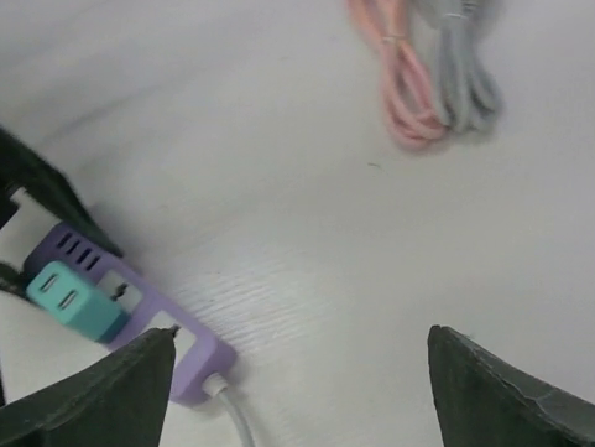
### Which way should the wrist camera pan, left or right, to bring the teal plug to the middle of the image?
Left.

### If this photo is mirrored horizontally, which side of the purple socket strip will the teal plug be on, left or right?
Right.

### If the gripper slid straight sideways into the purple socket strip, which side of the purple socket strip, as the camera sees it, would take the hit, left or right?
Right.

